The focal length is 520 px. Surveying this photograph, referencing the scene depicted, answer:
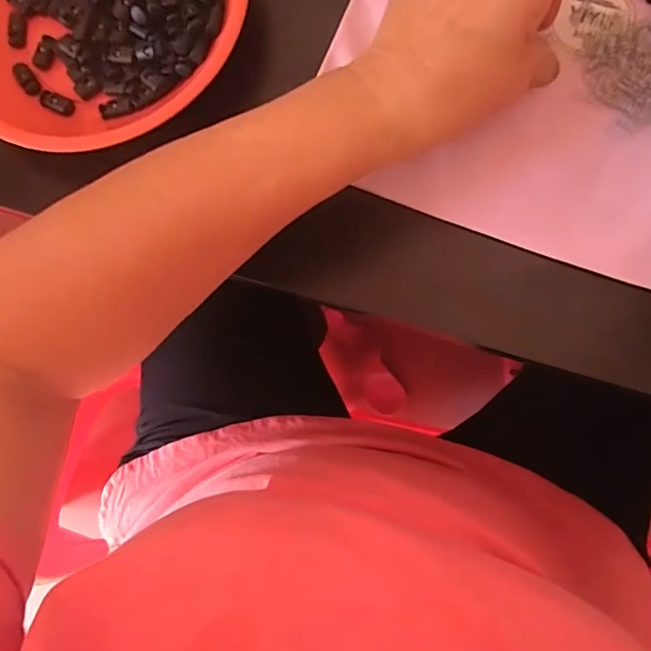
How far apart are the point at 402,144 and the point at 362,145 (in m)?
0.02

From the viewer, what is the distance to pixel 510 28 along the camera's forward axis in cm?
23.1

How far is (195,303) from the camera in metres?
0.28

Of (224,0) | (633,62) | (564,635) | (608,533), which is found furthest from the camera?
(608,533)

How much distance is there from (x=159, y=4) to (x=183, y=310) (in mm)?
188

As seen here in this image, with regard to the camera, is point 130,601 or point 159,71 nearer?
point 130,601

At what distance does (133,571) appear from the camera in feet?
0.62

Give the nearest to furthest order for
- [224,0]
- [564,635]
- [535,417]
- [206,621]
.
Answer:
[206,621]
[564,635]
[224,0]
[535,417]

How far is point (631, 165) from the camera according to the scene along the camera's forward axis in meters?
0.28

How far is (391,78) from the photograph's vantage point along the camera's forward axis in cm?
23.9

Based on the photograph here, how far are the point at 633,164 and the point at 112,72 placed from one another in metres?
0.31

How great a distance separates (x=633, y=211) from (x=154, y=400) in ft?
1.30

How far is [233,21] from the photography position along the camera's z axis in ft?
1.04

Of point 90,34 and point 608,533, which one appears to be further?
point 608,533

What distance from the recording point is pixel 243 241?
26.6 cm

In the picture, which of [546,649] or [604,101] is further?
[604,101]

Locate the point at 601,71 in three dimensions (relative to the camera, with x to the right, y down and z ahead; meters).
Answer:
(0.157, -0.142, 0.297)

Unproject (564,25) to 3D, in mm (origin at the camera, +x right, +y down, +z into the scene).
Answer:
(140, -173, 308)

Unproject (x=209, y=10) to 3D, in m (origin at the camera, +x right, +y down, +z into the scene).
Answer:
(-0.066, -0.182, 0.321)

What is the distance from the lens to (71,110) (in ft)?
1.14

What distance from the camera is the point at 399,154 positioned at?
0.25 m

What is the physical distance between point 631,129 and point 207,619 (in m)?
0.32
